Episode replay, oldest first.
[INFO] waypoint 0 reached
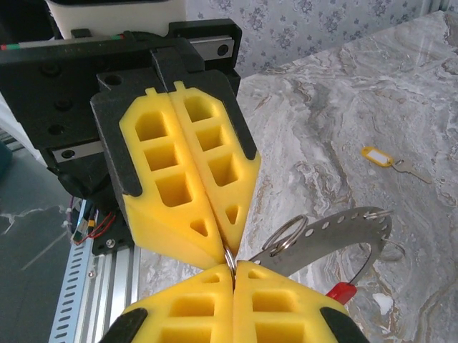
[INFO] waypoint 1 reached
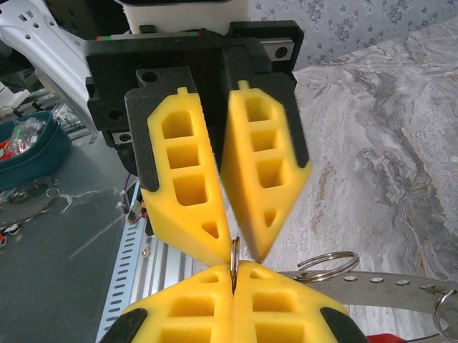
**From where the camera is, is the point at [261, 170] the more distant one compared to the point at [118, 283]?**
No

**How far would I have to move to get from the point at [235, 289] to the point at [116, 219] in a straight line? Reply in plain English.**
Straight-line distance, the point at [235, 289] to the point at [116, 219]: 0.467 m.

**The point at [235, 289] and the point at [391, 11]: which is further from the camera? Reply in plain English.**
Between the point at [235, 289] and the point at [391, 11], the one lying at greater depth is the point at [391, 11].

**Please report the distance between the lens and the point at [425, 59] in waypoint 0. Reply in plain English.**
From the lens, the point at [425, 59] in waypoint 0 is about 0.526 m away.

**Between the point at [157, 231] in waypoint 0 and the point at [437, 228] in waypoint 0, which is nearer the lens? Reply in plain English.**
Between the point at [437, 228] in waypoint 0 and the point at [157, 231] in waypoint 0, the one that comes first in depth is the point at [157, 231] in waypoint 0.

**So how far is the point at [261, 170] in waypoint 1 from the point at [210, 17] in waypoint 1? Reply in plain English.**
The straight-line distance between the point at [261, 170] in waypoint 1 and the point at [210, 17] in waypoint 1 is 0.076 m.

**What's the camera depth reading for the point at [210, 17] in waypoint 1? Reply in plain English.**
The photo places the point at [210, 17] in waypoint 1 at a depth of 0.126 m.

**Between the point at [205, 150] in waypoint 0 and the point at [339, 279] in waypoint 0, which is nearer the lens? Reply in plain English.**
Between the point at [205, 150] in waypoint 0 and the point at [339, 279] in waypoint 0, the nearer to the camera turns out to be the point at [205, 150] in waypoint 0.

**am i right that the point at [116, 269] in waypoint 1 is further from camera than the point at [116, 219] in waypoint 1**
No

